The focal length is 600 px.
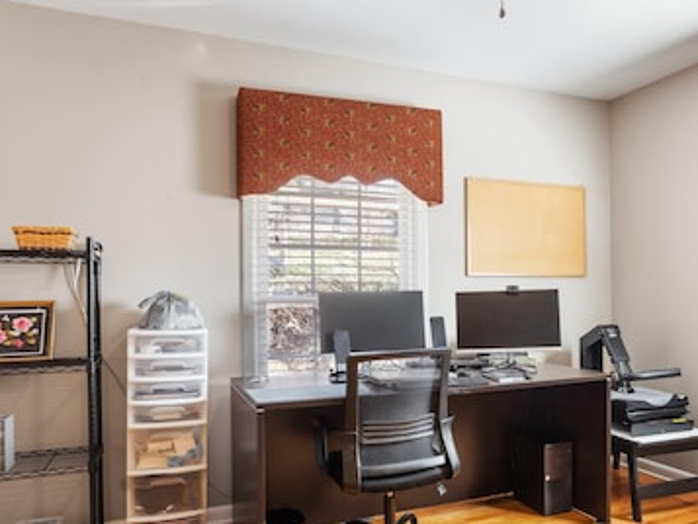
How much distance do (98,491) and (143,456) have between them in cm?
38

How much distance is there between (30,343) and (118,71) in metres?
1.35

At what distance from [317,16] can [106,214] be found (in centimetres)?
139

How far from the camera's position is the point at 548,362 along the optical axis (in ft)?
12.0

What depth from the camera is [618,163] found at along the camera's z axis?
395 cm

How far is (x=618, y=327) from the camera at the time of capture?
3693 millimetres

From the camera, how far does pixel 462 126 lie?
3.70 metres

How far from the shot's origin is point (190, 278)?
10.6 ft

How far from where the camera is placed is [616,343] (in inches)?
130

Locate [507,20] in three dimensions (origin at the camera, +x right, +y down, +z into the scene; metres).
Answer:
(0.79, -1.18, 2.98)

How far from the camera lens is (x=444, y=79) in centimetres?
370

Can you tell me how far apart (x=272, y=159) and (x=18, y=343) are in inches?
55.9

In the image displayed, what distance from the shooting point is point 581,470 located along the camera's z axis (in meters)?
3.01

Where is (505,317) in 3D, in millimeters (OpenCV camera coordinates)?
(870, 308, 3234)

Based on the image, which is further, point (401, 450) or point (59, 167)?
point (59, 167)

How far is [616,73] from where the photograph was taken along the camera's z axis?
355cm

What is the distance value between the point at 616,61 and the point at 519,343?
1.72 meters

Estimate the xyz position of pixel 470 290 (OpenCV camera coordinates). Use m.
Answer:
(0.75, 0.18, 3.64)

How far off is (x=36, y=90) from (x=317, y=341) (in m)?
1.75

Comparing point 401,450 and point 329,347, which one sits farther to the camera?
point 329,347
